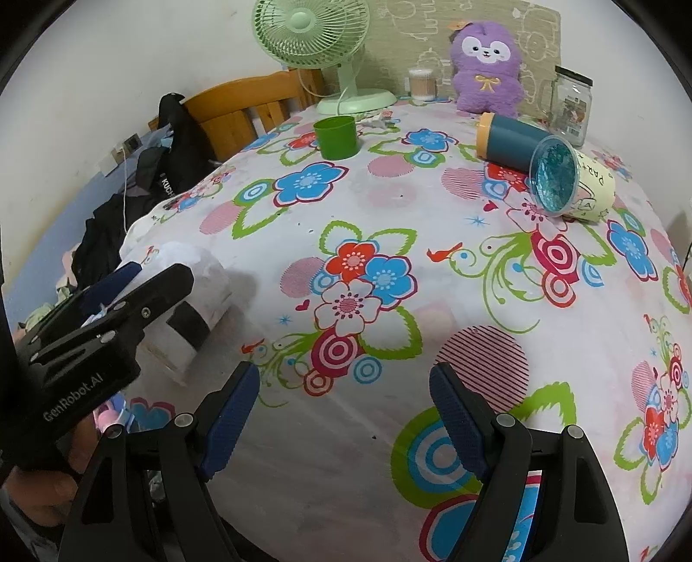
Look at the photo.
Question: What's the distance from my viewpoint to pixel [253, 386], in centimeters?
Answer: 10.4 centimeters.

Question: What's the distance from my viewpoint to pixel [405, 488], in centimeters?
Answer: 10.2 centimeters.

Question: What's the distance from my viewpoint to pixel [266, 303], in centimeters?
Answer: 18.5 centimeters.

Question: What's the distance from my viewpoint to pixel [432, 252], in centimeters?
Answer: 18.4 centimeters.

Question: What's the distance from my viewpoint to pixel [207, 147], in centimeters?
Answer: 81.1 centimeters.

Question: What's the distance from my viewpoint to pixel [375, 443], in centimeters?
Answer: 11.9 centimeters.

